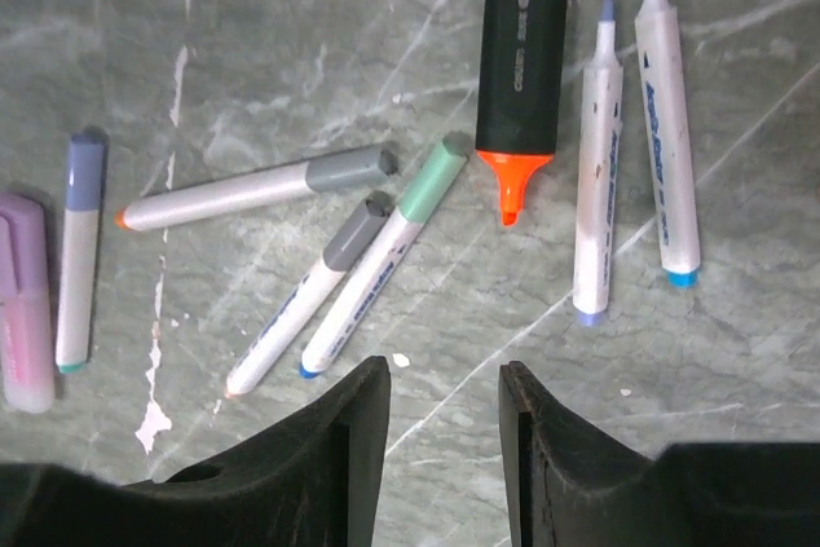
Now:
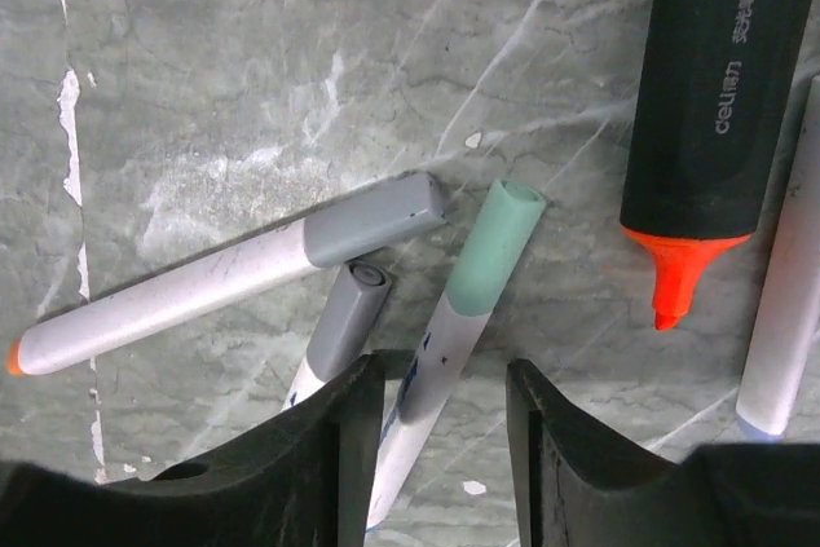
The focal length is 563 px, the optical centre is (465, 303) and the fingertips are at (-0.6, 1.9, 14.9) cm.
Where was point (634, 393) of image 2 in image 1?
[505, 286]
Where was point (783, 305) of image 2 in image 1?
[585, 216]
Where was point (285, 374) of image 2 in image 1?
[280, 253]
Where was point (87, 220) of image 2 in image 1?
[178, 136]
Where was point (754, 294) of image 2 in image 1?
[574, 212]
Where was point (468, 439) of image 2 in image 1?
[396, 315]
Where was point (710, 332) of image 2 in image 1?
[550, 240]
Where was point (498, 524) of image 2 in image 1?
[419, 396]
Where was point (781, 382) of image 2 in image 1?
[592, 271]
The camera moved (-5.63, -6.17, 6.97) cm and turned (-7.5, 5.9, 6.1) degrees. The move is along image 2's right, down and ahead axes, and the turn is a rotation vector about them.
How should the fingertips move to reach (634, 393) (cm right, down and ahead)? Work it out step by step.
In image 1: (505, 286)
Lens distortion: small
Corrected for the turn = (505, 286) rotated by (7.5, -5.9, -6.1) degrees = (441, 211)
Shift in x = 441 − 634 = -193 px
Pixels from centre = 441 − 465 = -24 px
Depth = (focal length × move right − pixels from centre × move ahead) ÷ shift = (563 × (-5.63) − (-24) × 6.97) ÷ (-193) = (-3169.69 − (-167.28)) ÷ (-193) = -3002.41 ÷ (-193) = 15.6 cm
Right of the camera = (x − centre x) × depth ÷ focal length = (634 − 465) × 15.6 ÷ 563 = 4.7 cm
Down from the camera = (y − centre y) × depth ÷ focal length = (393 − 303) × 15.6 ÷ 563 = 2.5 cm
From the fingertips = (right, down, depth) − fingertips = (4.7, 2.5, 15.6) − (-0.6, 1.9, 14.9) = (5.3, 0.6, 0.7) cm
Between the fingers? no
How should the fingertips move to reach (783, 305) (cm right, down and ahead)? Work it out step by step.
In image 1: (585, 216)
Lens distortion: small
Corrected for the turn = (585, 216) rotated by (7.5, -5.9, -6.1) degrees = (514, 131)
Shift in x = 514 − 783 = -269 px
Pixels from centre = 514 − 465 = 49 px
Depth = (focal length × move right − pixels from centre × move ahead) ÷ shift = (563 × (-5.63) − 49 × 6.97) ÷ (-269) = (-3169.69 − 341.53) ÷ (-269) = -3511.22 ÷ (-269) = 13.1 cm
Right of the camera = (x − centre x) × depth ÷ focal length = (783 − 465) × 13.1 ÷ 563 = 7.4 cm
Down from the camera = (y − centre y) × depth ÷ focal length = (305 − 303) × 13.1 ÷ 563 = 0.0 cm
From the fingertips = (right, down, depth) − fingertips = (7.4, 0.0, 13.1) − (-0.6, 1.9, 14.9) = (8.0, -1.9, -1.8) cm
Between the fingers? no
